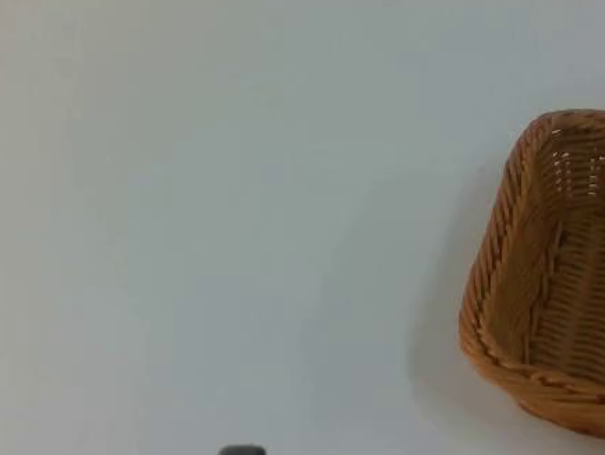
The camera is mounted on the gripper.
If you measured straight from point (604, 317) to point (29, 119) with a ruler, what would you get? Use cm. 41.0
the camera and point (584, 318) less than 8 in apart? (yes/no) no
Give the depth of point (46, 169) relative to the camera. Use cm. 58.1
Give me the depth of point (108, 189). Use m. 0.565
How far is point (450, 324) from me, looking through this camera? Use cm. 47.6
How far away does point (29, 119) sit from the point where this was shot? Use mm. 618
